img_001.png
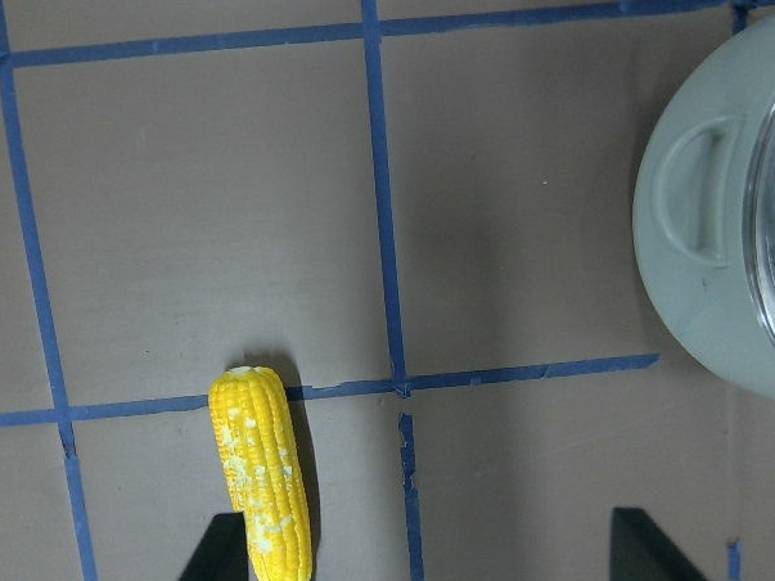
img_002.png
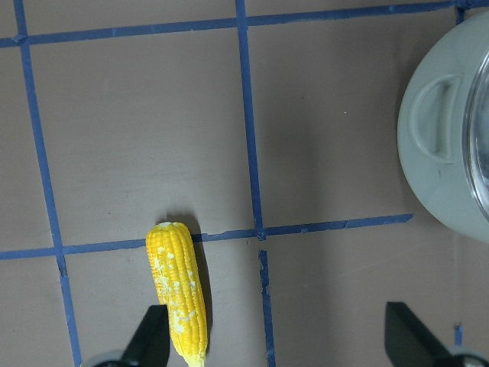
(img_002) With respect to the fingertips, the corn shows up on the left side of the frame.
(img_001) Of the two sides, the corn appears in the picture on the left.
